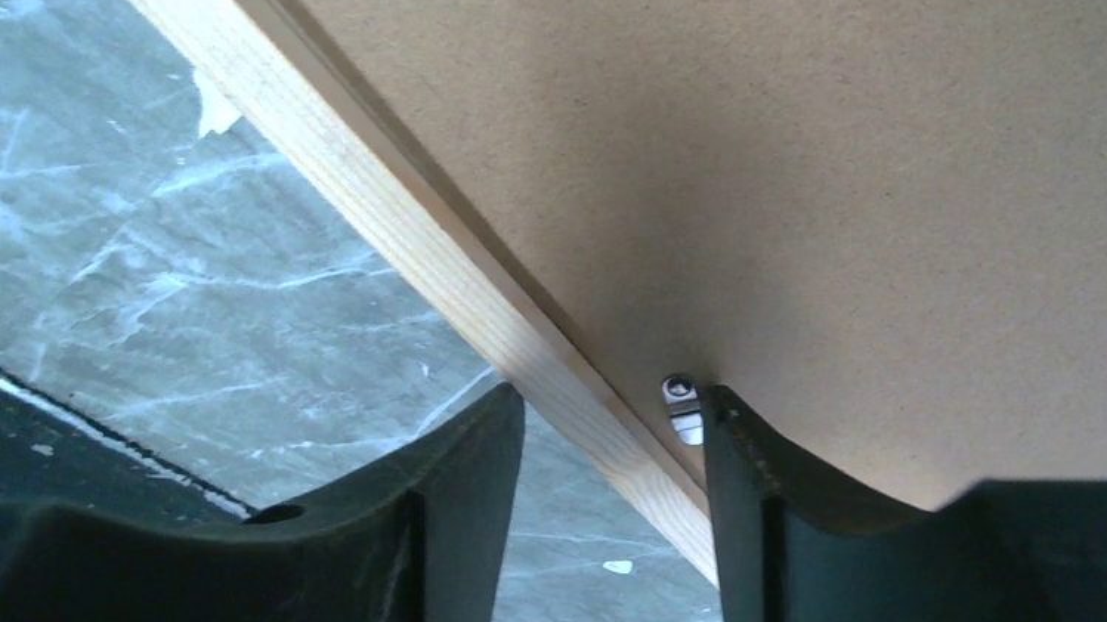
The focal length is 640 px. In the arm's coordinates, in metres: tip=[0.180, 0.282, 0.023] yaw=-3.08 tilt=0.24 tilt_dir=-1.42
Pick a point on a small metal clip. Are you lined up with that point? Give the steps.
Small metal clip: at (676, 386)
Where the gripper would land: (614, 391)
Error right in the picture ≈ 0.014 m
Error up in the picture ≈ 0.000 m
Picture right, in the arm's axes = (cos(yaw), sin(yaw)) = (cos(-3.08), sin(-3.08)) = (-0.998, -0.062)
Picture up, in the arm's axes = (-sin(yaw), cos(yaw)) = (0.062, -0.998)
Move = error right × picture right + error up × picture up = 0.014 × (-0.998, -0.062) + 0.000 × (0.062, -0.998) = (-0.014, -0.001) m
Goal = tip + move = (0.180, 0.282) + (-0.014, -0.001) = (0.166, 0.281) m
Distance to move = √((-0.014)² + (-0.001)²) = 0.014 m
Lined up (within 0.02 m)? 0.014 < 0.02, so yes
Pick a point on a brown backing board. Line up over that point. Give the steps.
Brown backing board: at (855, 186)
Where the gripper would land: (614, 391)
Error right in the picture ≈ 0.046 m
Error up in the picture ≈ 0.051 m
Picture right, in the arm's axes = (cos(yaw), sin(yaw)) = (cos(-3.08), sin(-3.08)) = (-0.998, -0.062)
Picture up, in the arm's axes = (-sin(yaw), cos(yaw)) = (0.062, -0.998)
Move = error right × picture right + error up × picture up = 0.046 × (-0.998, -0.062) + 0.051 × (0.062, -0.998) = (-0.043, -0.054) m
Goal = tip + move = (0.180, 0.282) + (-0.043, -0.054) = (0.137, 0.228) m
Distance to move = √((-0.043)² + (-0.054)²) = 0.069 m
Already lined up (within 0.02 m)? 0.069 ≥ 0.02, so no
